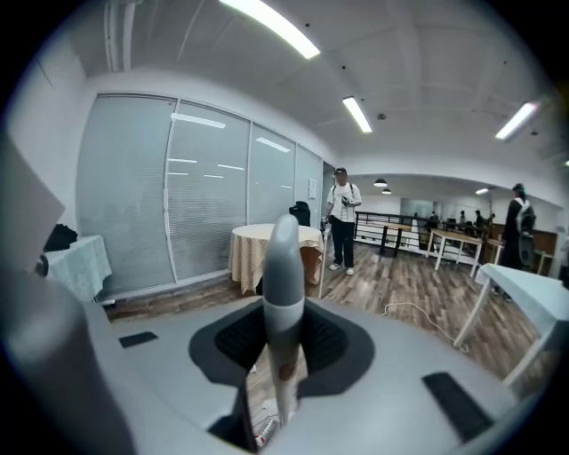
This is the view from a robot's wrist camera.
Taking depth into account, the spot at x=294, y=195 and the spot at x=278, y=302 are 9.0 feet apart.
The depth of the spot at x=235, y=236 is 4.0 feet.
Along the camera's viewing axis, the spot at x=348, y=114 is 8.0 feet out.
